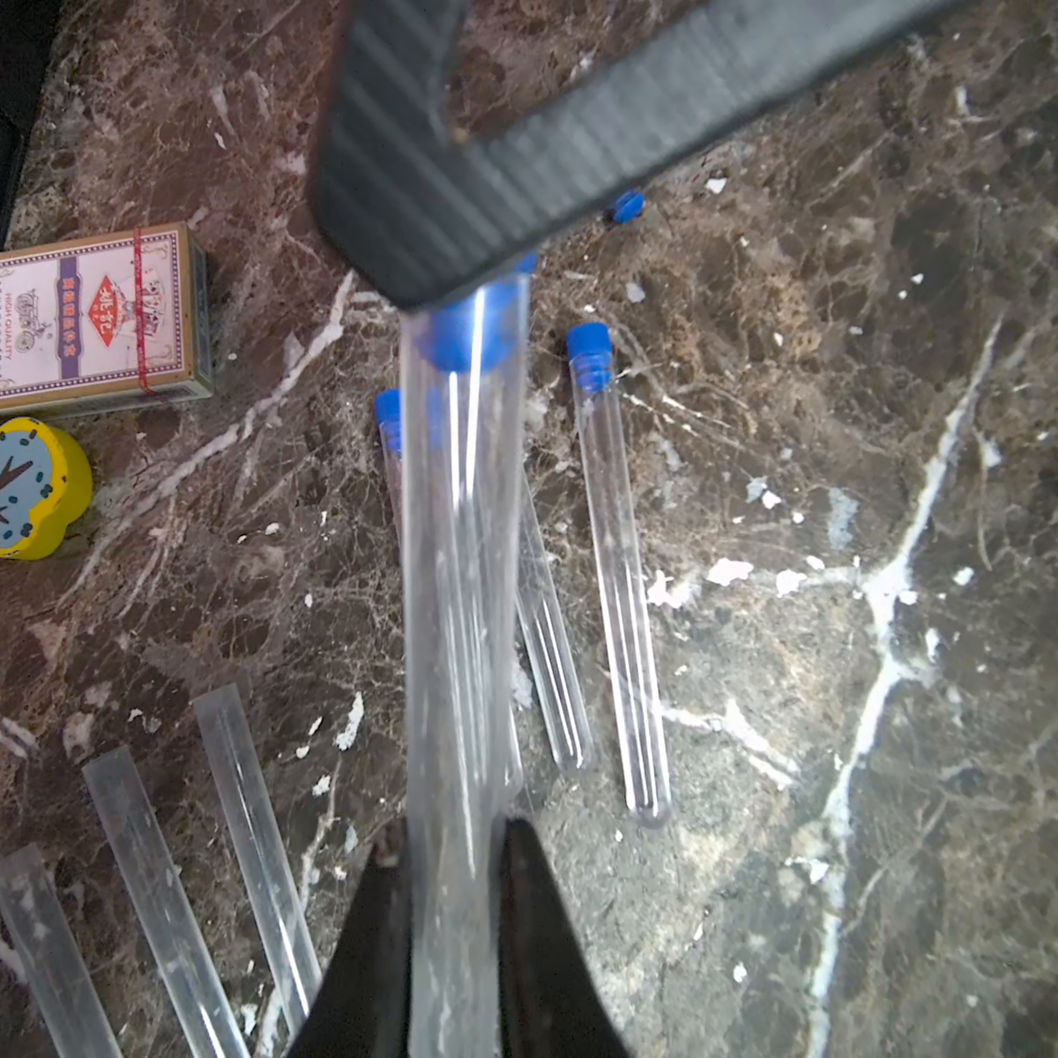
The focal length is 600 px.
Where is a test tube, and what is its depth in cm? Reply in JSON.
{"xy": [590, 339], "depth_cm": 21.0}
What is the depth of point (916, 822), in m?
0.194
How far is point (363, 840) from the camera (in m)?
0.207
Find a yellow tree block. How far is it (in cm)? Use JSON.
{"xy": [8, 509], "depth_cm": 21.9}
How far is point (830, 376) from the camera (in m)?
0.216
